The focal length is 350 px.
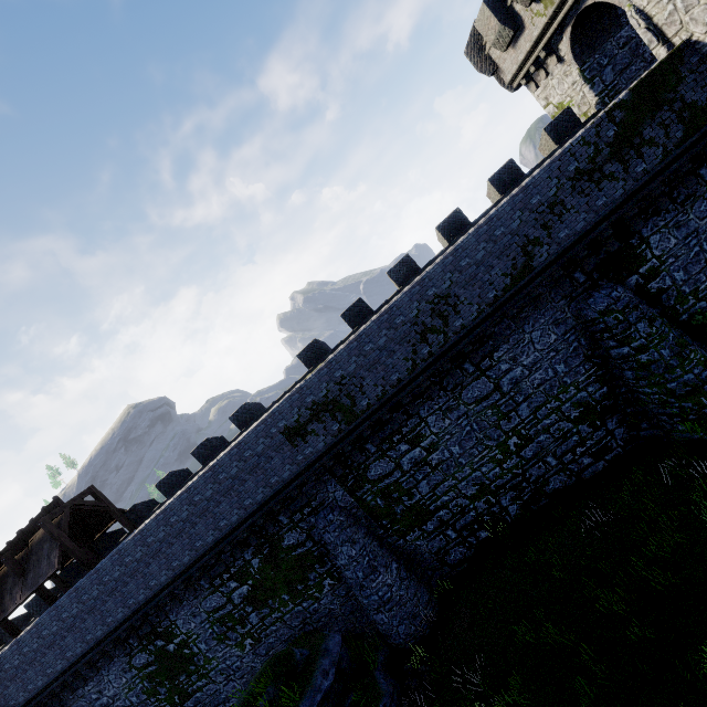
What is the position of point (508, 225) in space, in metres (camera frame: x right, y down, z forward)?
(5.29, -4.35, 12.04)

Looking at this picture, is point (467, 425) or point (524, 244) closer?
point (524, 244)

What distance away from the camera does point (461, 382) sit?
44.5 ft

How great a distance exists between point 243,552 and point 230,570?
1166 millimetres

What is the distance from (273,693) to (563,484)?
43.1ft

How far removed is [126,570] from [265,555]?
20.1 ft

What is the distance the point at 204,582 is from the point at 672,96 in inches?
985

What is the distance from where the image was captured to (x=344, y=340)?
17.1 meters

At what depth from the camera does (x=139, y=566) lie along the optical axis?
50.3ft

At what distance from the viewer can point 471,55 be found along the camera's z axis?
17641 mm

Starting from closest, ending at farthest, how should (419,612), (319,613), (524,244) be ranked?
(524,244) → (419,612) → (319,613)

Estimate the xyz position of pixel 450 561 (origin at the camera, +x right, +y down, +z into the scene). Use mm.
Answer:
(4070, 8767, 14883)

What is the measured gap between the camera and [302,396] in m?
13.5

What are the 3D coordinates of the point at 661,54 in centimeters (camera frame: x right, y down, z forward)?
(1003, -974, 1152)

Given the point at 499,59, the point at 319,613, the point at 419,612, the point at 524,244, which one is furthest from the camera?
the point at 499,59

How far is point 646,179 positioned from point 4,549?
3253 centimetres

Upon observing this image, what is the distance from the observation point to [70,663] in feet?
53.9

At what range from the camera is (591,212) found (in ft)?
38.7

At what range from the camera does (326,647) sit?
43.6ft

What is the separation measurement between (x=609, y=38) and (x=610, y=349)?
497 inches

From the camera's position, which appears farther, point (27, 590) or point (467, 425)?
point (27, 590)

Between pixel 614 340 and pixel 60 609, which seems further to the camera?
pixel 60 609

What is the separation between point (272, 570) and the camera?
15523 mm
